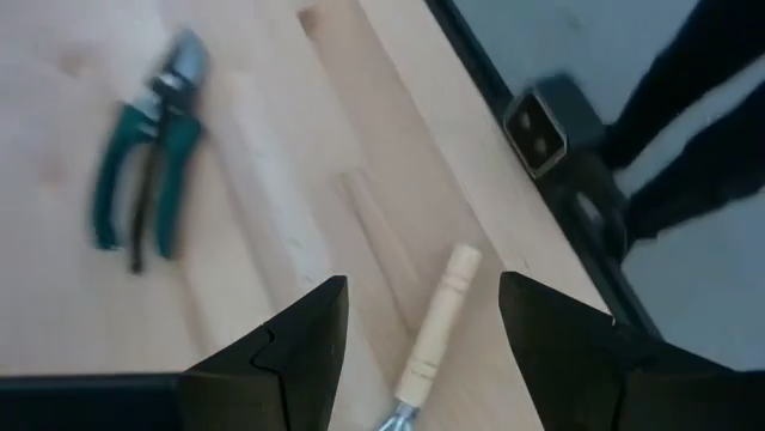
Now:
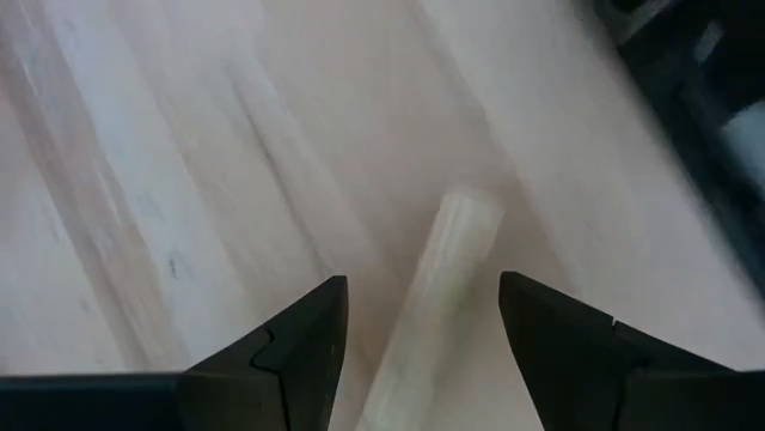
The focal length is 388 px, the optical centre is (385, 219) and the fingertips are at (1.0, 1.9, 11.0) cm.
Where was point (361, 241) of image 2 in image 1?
[409, 268]
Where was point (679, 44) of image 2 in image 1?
[560, 183]
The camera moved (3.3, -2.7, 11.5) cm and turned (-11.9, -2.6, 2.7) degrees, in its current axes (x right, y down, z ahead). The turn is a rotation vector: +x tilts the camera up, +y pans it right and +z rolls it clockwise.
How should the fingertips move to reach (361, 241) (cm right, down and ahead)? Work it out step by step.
Same point in image 1: (409, 268)
Lens distortion: small
Without the rotation = (409, 268) rotated by (11.9, 2.6, -2.7) degrees = (427, 186)
Disparity in x = 427 - 361 = 66 px
Pixels from centre = 427 - 385 = 42 px
Depth = (focal length * move right - pixels from centre * move ahead) / disparity = (388 * 3.3 - 42 * 11.5) / 66 = (1280.4 - 483) / 66 = 797.4 / 66 = 12.1 cm
Right of the camera = (x - centre x) * depth / focal length = (361 - 385) * 12.1 / 388 = -0.7 cm
Down from the camera = (y - centre y) * depth / focal length = (241 - 219) * 12.1 / 388 = 0.7 cm
Offset = (right, down, depth) - fingertips = (-0.7, 0.7, 12.1) - (1.0, 1.9, 11.0) = (-1.7, -1.2, 1.1) cm
Between the fingers? maybe
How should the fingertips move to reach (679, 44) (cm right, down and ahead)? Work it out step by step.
Same point in image 1: (560, 183)
Lens distortion: small
Without the rotation = (560, 183) rotated by (11.9, 2.6, -2.7) degrees = (586, 88)
Disparity in x = 586 - 679 = -93 px
Pixels from centre = 586 - 385 = 201 px
Depth = (focal length * move right - pixels from centre * move ahead) / disparity = (388 * 3.3 - 201 * 11.5) / (-93) = (1280.4 - 2311.5) / (-93) = -1031.1 / (-93) = 11.1 cm
Right of the camera = (x - centre x) * depth / focal length = (679 - 385) * 11.1 / 388 = 8.4 cm
Down from the camera = (y - centre y) * depth / focal length = (44 - 219) * 11.1 / 388 = -5.0 cm
Offset = (right, down, depth) - fingertips = (8.4, -5.0, 11.1) - (1.0, 1.9, 11.0) = (7.4, -6.9, 0.1) cm
Between the fingers? no
